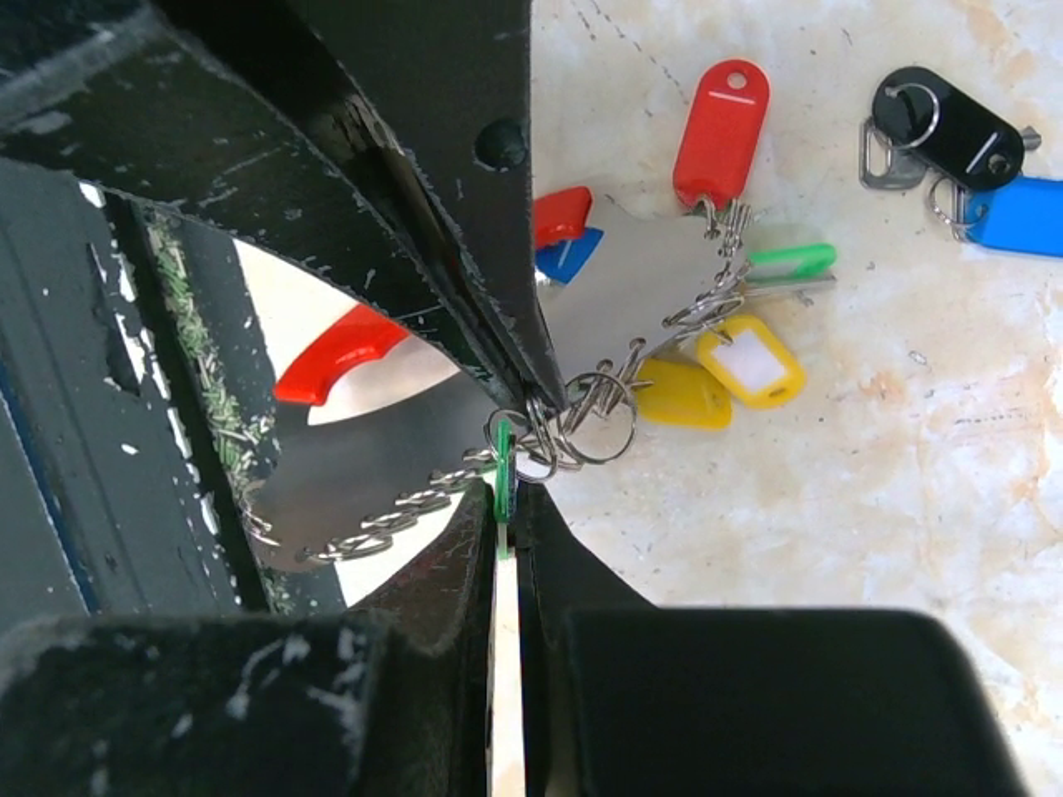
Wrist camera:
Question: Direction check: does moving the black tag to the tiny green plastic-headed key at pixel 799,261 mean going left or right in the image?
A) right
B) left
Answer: B)

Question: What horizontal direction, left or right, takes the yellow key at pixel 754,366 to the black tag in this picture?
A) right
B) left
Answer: A)

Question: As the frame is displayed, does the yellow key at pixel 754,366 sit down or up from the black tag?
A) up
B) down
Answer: B)

